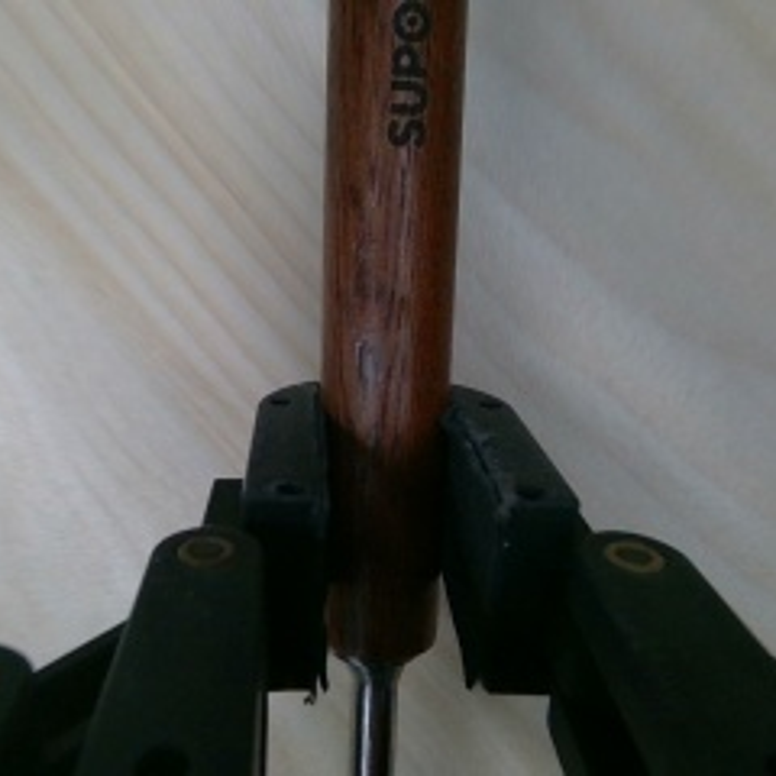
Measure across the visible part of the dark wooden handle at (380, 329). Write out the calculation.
True span ≈ 1.5 cm
Edge pixels: (324, 327), (450, 333)
Apparent span = √((450 − 324)² + (333 − 327)²) = 126 px
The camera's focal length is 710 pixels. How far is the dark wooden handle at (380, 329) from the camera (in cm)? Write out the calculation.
Distance = focal length × true span / apparent span = 710 × 1.5 / 126 = 8.5 cm
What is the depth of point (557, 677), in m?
0.073
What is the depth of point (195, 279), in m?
0.130
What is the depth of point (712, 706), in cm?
5.0
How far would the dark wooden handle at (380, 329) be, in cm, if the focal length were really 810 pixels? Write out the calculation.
Distance = focal length × true span / apparent span = 810 × 1.5 / 126 = 9.6 cm
